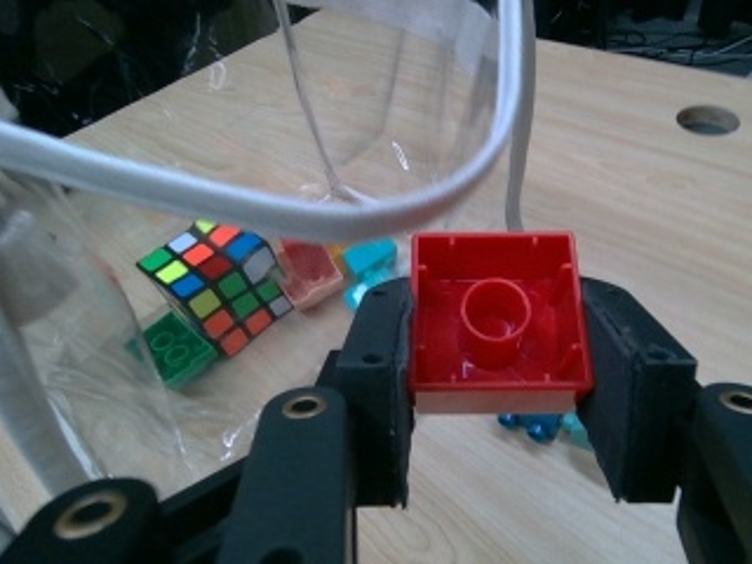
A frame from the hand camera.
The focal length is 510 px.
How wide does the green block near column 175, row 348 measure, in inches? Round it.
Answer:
about 1 in
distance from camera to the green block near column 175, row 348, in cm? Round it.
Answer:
about 29 cm
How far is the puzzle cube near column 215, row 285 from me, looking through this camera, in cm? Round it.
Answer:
about 28 cm
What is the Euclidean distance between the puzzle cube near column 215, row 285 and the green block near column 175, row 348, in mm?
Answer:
about 46 mm
